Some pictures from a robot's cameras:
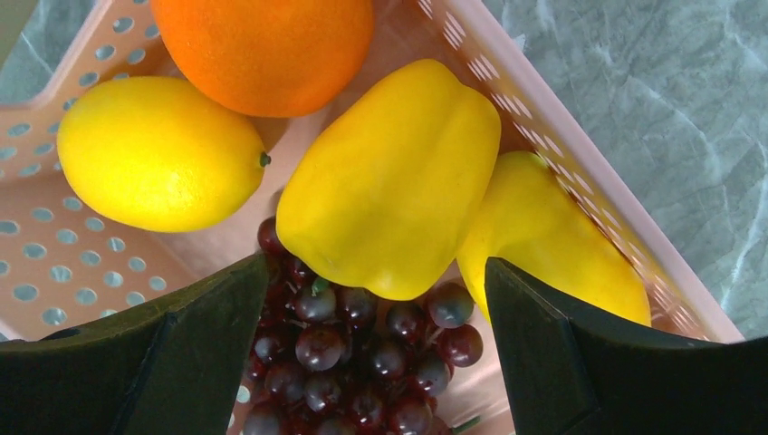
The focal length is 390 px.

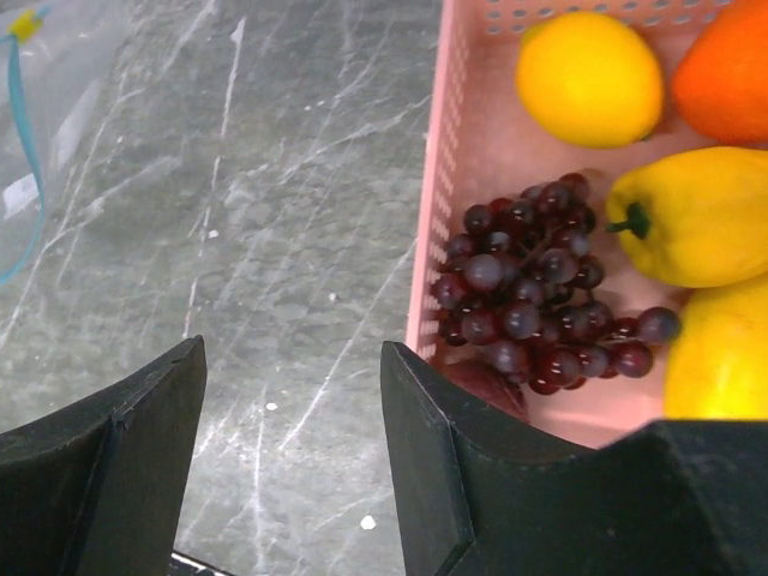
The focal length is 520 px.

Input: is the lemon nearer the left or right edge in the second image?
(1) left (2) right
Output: 2
